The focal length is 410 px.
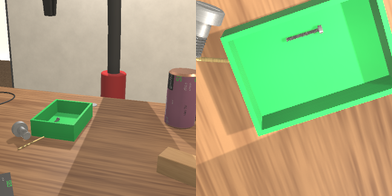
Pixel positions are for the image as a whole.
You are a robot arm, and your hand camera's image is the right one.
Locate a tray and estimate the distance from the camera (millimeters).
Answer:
[315,59], 369 millimeters

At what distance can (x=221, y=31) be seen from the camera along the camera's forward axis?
35.8cm

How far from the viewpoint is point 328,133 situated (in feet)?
1.30

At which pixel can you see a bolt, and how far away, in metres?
(304, 34), 0.355 metres

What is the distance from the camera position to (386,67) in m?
0.38

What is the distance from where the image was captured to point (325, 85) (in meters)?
0.38

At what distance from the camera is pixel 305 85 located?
377 millimetres

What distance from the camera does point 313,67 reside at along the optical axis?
0.37 metres
